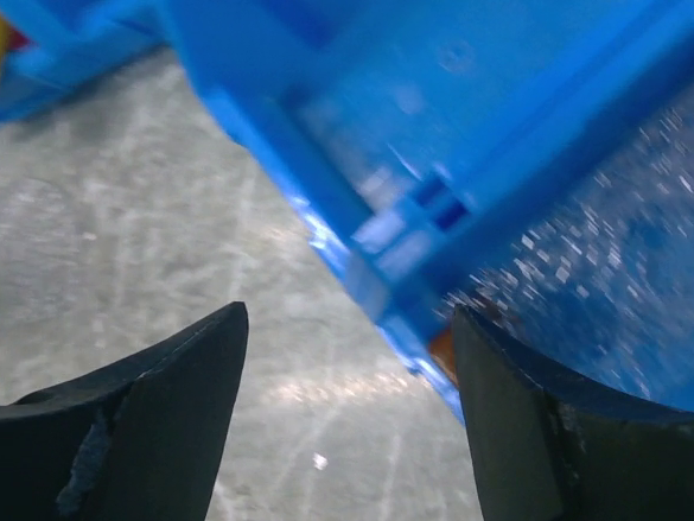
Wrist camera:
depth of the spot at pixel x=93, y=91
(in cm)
36.0cm

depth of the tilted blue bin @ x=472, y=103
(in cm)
24.8cm

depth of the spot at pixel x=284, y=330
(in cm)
30.4cm

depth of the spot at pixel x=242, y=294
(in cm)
31.5cm

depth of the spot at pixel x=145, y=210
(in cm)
34.5cm

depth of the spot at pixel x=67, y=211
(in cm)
37.6cm

